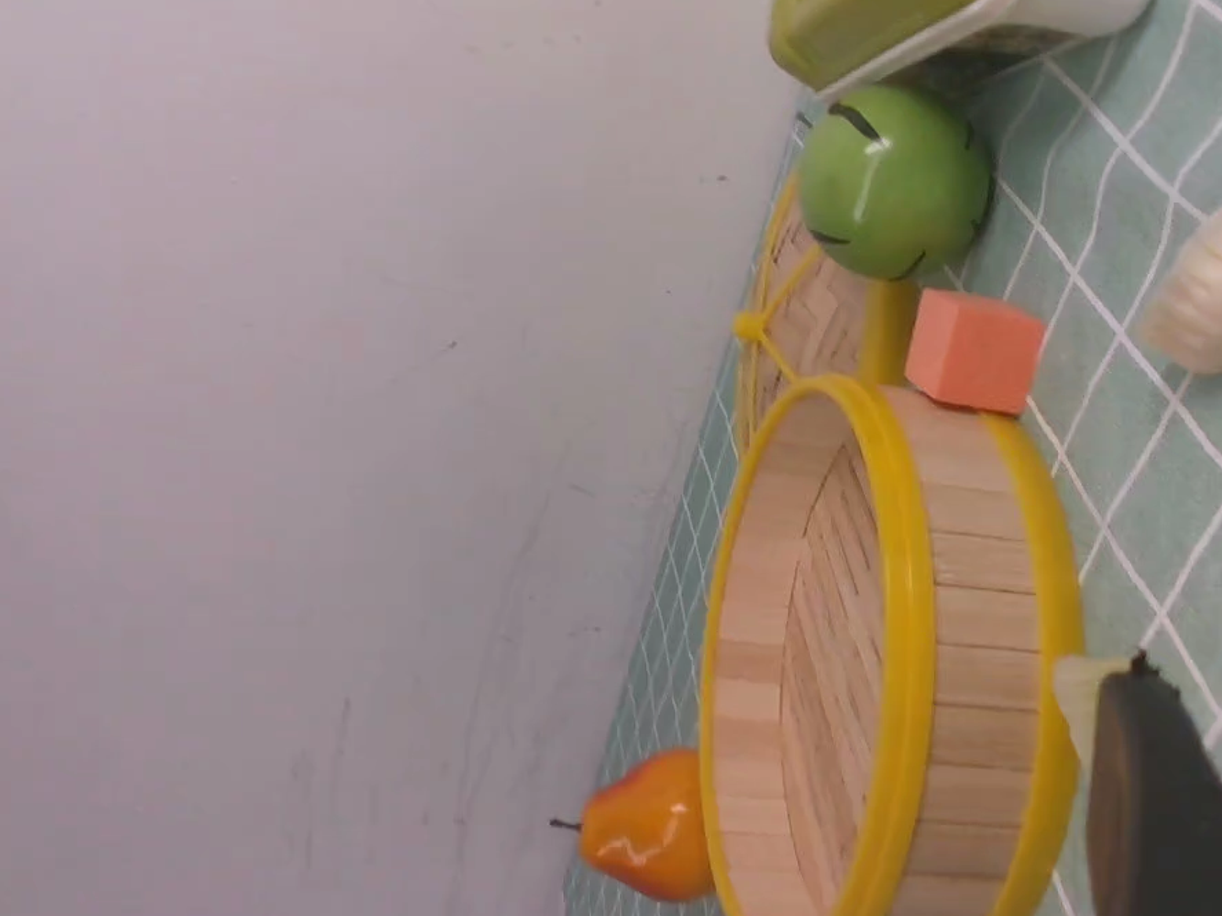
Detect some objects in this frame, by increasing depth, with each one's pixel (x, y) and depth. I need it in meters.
1. orange block: [977, 353]; 0.443 m
2. green round fruit: [893, 185]; 0.467 m
3. orange pear: [645, 831]; 0.674 m

